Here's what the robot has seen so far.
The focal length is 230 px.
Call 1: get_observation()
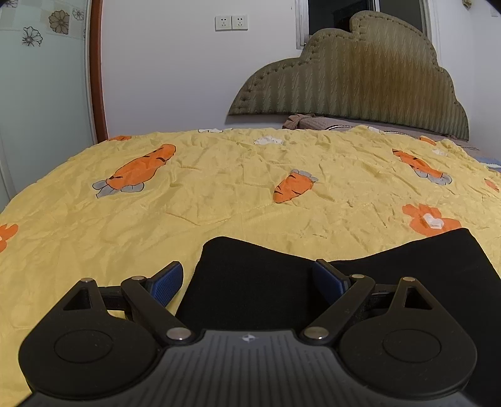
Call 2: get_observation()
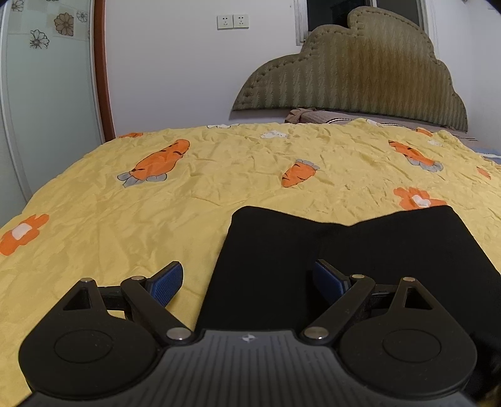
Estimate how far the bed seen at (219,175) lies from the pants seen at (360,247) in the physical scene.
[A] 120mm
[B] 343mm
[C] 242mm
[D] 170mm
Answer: [C] 242mm
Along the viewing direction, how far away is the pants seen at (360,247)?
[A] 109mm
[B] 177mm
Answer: [B] 177mm
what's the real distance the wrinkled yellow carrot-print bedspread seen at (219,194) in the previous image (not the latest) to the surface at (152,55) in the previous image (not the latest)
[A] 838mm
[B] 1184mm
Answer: [B] 1184mm
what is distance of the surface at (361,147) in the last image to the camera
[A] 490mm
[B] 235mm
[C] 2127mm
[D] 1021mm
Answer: [A] 490mm
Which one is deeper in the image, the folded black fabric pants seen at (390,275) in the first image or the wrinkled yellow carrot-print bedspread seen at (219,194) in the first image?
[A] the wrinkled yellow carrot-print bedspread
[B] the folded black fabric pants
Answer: [A] the wrinkled yellow carrot-print bedspread
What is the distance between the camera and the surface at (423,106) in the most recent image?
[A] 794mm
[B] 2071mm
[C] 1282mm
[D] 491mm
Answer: [C] 1282mm
